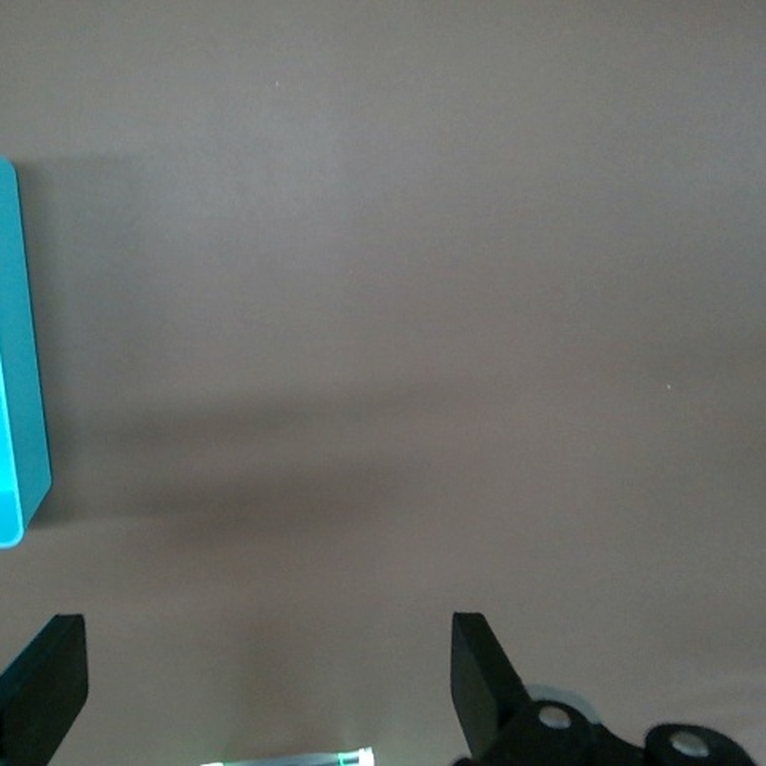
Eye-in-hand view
**Question:** To aim at the cyan bin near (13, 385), where should the TCP go, across and up or down in inches? Number only. Use signs: + is left and down.
**Answer:** [8.7, -1.5]

**Question:** How far should I advance the hand so its fingertips are level with the cyan bin in inches? Number only.
**Answer:** 12.5

